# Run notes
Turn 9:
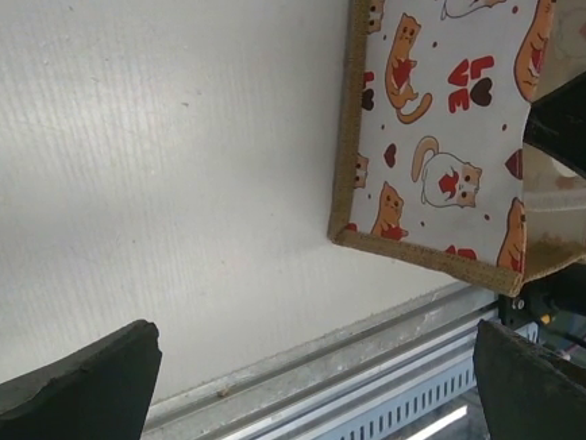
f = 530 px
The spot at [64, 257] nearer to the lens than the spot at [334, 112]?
yep

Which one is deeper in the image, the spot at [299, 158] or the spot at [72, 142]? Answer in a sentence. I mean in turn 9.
Given the spot at [72, 142] and the spot at [299, 158], the farther one from the lens is the spot at [299, 158].

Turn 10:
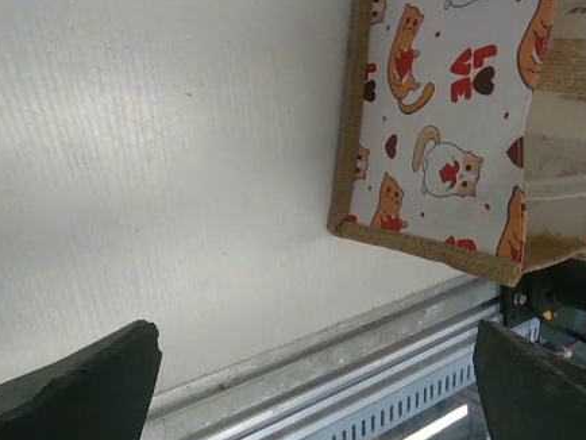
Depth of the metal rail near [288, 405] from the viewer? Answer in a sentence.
The camera sees the metal rail near [288, 405] at a depth of 40.4 centimeters.

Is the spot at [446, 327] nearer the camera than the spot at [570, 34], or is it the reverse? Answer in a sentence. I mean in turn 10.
Between the spot at [446, 327] and the spot at [570, 34], the one more in the foreground is the spot at [570, 34].

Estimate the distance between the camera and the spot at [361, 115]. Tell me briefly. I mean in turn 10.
The depth of the spot at [361, 115] is 37.6 centimeters.

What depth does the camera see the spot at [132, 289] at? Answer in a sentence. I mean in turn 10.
Looking through the camera, the spot at [132, 289] is about 32.1 centimeters away.

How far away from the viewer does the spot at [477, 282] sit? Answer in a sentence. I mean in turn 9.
From the lens, the spot at [477, 282] is about 28.8 centimeters away.

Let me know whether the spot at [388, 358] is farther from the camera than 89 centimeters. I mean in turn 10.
nope

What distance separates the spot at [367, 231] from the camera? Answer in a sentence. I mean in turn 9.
The picture puts the spot at [367, 231] at a depth of 36.7 centimeters.

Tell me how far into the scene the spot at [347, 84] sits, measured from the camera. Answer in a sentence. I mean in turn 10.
Along the camera's viewing axis, the spot at [347, 84] is 37.6 centimeters out.

